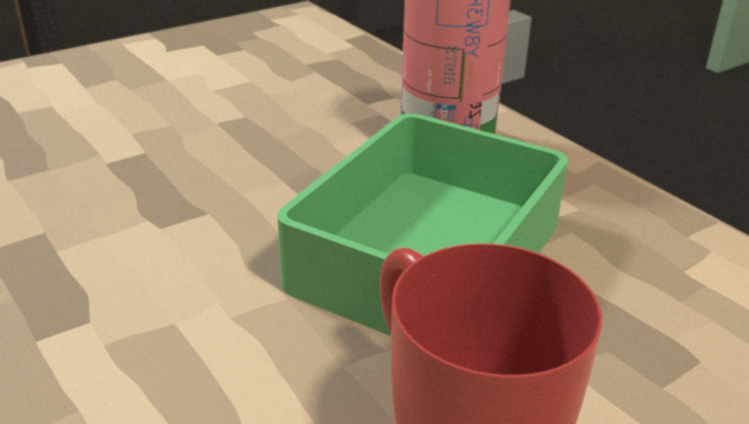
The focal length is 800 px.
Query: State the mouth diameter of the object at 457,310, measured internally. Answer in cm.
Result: 7
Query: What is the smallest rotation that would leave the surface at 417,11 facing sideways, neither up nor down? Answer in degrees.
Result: 0
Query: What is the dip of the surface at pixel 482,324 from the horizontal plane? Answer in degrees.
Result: 87
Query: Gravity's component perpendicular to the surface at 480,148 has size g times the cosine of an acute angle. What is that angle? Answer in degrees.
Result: 90
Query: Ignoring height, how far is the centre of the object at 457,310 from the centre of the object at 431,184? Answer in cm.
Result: 14
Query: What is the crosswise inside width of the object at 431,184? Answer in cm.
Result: 10
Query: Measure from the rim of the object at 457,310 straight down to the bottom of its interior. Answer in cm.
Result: 8
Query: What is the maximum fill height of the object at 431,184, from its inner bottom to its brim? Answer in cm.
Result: 4
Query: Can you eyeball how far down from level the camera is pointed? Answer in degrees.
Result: 33
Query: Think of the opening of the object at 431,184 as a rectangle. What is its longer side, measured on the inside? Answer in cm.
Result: 14
